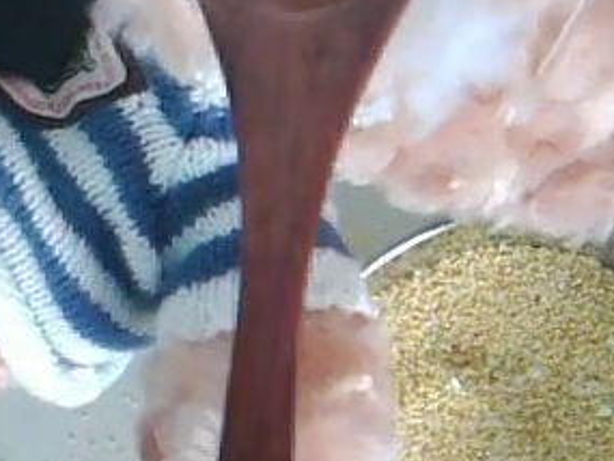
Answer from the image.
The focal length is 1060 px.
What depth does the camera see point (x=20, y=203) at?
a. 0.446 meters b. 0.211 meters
b
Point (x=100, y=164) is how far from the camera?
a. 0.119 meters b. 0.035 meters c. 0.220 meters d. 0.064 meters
c
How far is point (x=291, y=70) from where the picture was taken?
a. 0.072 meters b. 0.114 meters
b
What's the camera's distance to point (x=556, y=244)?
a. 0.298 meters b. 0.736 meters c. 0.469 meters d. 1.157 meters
a
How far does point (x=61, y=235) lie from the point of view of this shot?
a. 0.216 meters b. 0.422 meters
a
